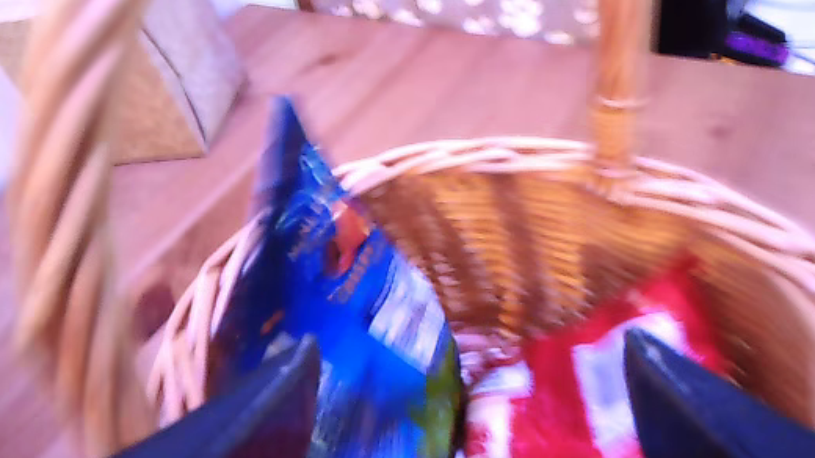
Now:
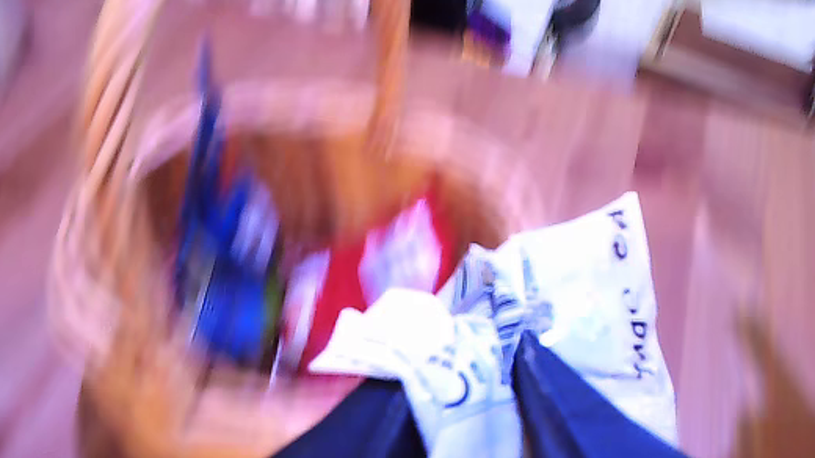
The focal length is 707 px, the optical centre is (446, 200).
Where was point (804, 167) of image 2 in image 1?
out of view
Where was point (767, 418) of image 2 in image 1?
out of view
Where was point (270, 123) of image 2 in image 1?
[450, 167]
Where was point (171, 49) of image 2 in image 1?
[378, 84]
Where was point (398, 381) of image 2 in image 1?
moved
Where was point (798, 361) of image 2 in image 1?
out of view
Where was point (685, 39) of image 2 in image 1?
out of view
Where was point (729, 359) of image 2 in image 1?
out of view
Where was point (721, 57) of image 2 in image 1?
out of view
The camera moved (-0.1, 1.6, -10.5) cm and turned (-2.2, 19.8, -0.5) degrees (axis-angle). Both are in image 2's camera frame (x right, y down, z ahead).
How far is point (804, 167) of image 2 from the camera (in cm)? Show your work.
In image 1: out of view, so can't triangulate
Estimated depth ≈ 52.5 cm
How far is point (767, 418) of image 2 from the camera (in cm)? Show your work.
In image 1: out of view, so can't triangulate
Estimated depth ≈ 38.6 cm
